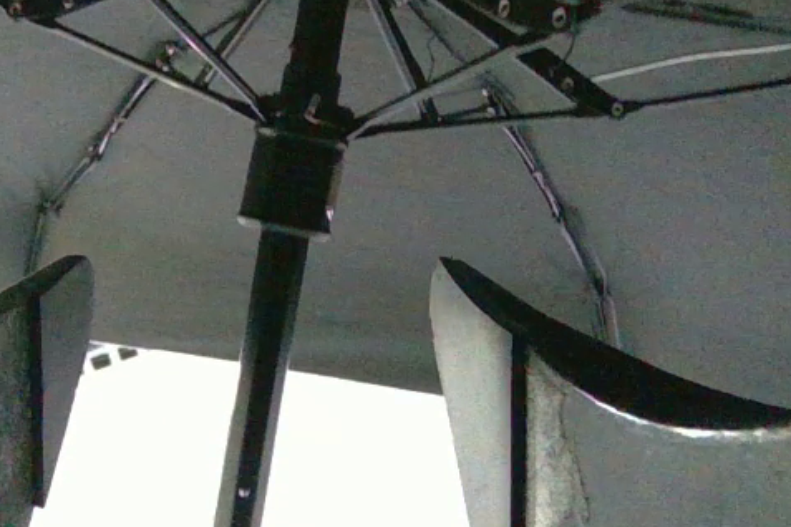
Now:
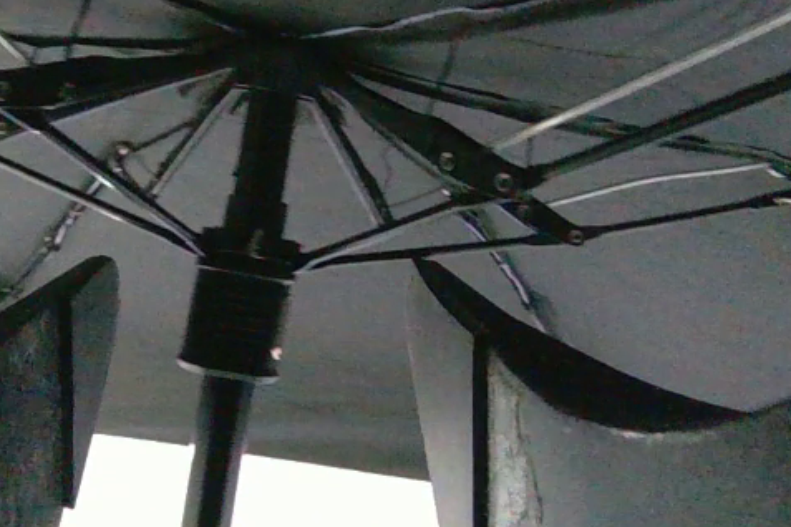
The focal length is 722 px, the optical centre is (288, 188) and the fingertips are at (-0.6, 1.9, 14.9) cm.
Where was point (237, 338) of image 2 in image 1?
[294, 196]
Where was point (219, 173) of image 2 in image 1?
[279, 41]
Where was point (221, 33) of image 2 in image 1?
out of view
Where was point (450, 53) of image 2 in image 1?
out of view
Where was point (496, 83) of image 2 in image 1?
out of view
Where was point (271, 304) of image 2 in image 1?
[325, 166]
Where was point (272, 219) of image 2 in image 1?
[328, 85]
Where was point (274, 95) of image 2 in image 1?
out of view
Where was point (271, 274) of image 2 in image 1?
[326, 138]
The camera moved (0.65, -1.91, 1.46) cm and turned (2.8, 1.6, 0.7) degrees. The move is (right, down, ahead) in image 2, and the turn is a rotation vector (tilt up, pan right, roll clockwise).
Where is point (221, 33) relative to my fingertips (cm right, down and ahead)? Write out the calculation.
Same point in image 1: out of view, so can't triangulate
Depth by eye ~ 14.0 cm
Right of the camera = (x - centre x) * depth / focal length = (221 - 288) * 14.0 / 722 = -1.3 cm
Down from the camera = (y - centre y) * depth / focal length = (33 - 188) * 14.0 / 722 = -3.0 cm
From the fingertips = (right, down, depth) - fingertips = (-1.3, -3.0, 14.0) - (-0.6, 1.9, 14.9) = (-0.7, -4.9, -0.9) cm
Between the fingers? no
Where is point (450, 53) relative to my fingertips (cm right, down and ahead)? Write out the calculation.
Same point in image 1: out of view, so can't triangulate
Depth by eye ~ 13.7 cm
Right of the camera = (x - centre x) * depth / focal length = (450 - 288) * 13.7 / 722 = 3.1 cm
Down from the camera = (y - centre y) * depth / focal length = (53 - 188) * 13.7 / 722 = -2.6 cm
From the fingertips = (right, down, depth) - fingertips = (3.1, -2.6, 13.7) - (-0.6, 1.9, 14.9) = (3.7, -4.5, -1.2) cm
Between the fingers? no
